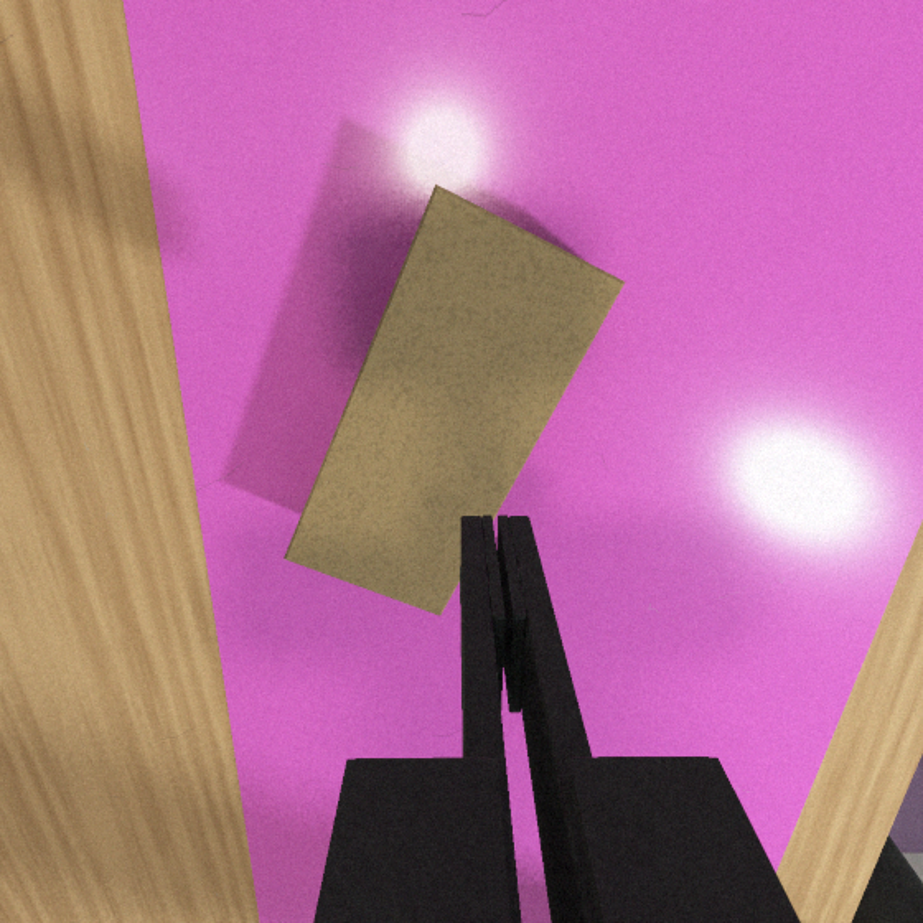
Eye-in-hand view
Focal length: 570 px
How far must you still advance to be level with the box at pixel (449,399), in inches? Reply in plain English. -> Counting only the direction the gripper points, the box at pixel (449,399) is ahead of the jaw tips by 2.5 in.
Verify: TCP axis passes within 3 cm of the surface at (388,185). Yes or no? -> No.
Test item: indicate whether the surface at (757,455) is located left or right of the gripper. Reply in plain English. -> Relative to the end effector, the surface at (757,455) falls on the right.
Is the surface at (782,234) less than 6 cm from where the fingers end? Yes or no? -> No.
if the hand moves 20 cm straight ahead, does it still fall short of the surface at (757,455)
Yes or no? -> No.
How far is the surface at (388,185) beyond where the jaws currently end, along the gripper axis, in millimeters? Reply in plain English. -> The surface at (388,185) lies ahead of the gripper tips, along the gripper axis, by 90 mm.
